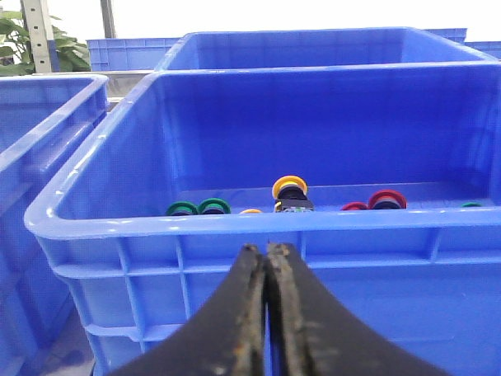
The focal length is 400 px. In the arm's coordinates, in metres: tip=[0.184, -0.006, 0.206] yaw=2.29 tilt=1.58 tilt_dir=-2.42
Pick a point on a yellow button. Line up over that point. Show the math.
Yellow button: at (288, 187)
Where the gripper would land: (261, 363)
Offset right in the image ~ 0.032 m
Offset up in the image ~ 0.304 m
Image right, in the arm's axes = (cos(yaw), sin(yaw)) = (cos(2.29), sin(2.29)) = (-0.659, 0.752)
Image up, in the arm's axes = (-sin(yaw), cos(yaw)) = (-0.752, -0.659)
Move = offset right * image right + offset up * image up = 0.032 * (-0.659, 0.752) + 0.304 * (-0.752, -0.659) = (-0.250, -0.176) m
Goal = tip + move = (0.184, -0.006) + (-0.250, -0.176) = (-0.066, -0.182) m
Distance to move = sqrt((-0.250)**2 + (-0.176)**2) = 0.306 m
Lined up before moving (within 0.02 m)? 0.306 >= 0.02, so no
